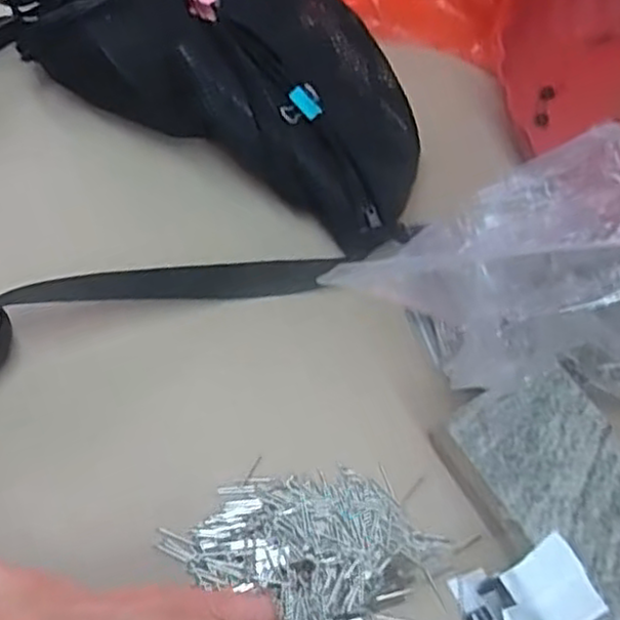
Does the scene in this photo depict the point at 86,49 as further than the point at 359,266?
Yes

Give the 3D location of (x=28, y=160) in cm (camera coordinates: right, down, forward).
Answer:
(-18.8, -9.8, 46.5)

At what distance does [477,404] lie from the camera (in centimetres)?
38.7

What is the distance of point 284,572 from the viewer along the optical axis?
14.08 inches

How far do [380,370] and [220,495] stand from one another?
118mm

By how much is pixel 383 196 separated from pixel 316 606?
240 mm

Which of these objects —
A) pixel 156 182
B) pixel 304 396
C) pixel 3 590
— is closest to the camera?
pixel 3 590

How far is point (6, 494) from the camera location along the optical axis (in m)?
0.351

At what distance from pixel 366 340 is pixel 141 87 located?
0.685 feet

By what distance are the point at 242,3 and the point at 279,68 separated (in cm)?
7.8

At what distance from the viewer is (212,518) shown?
14.57 inches

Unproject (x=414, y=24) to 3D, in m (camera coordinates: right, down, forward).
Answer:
(0.075, -0.213, 0.567)

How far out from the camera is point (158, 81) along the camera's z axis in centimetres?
43.8

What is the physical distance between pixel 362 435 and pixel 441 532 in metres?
0.064

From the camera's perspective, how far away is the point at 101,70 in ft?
1.471

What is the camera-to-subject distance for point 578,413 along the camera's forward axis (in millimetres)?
394

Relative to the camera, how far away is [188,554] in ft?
1.175

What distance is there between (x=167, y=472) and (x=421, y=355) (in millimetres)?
163

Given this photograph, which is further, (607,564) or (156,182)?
(156,182)

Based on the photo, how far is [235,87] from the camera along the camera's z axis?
435 mm

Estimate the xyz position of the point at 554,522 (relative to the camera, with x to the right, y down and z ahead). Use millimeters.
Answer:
(116, 103, 365)

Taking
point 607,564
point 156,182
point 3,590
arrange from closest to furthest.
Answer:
point 3,590 → point 607,564 → point 156,182

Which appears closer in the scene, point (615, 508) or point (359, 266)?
point (359, 266)
